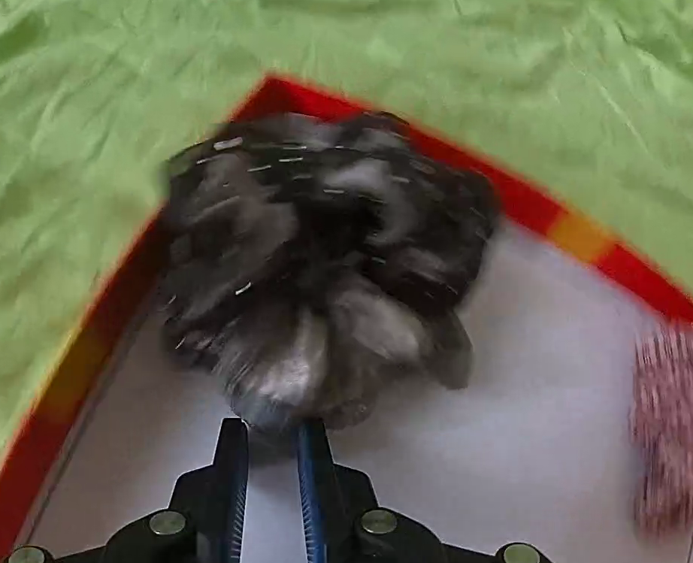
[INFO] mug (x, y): not in the image
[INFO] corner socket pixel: not visible
[INFO] pixel of the red-rimmed white tray: x=579, y=240
[INFO] point x=512, y=158 observed depth: 21.0 cm
[INFO] sensor-to-point x=382, y=443 distance: 13.0 cm
[INFO] fluffy grey scrunchie visible: yes
